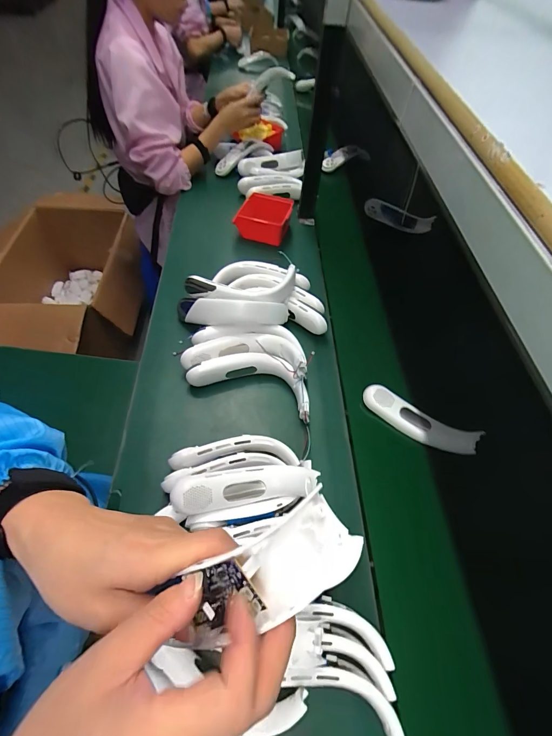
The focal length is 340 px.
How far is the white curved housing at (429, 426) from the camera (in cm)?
59.3
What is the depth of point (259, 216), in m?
0.83
